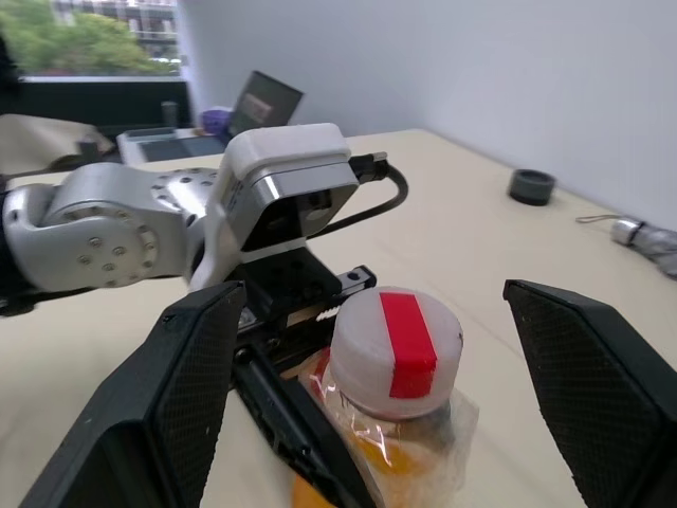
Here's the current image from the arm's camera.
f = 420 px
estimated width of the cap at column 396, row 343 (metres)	0.036
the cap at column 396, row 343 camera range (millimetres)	113
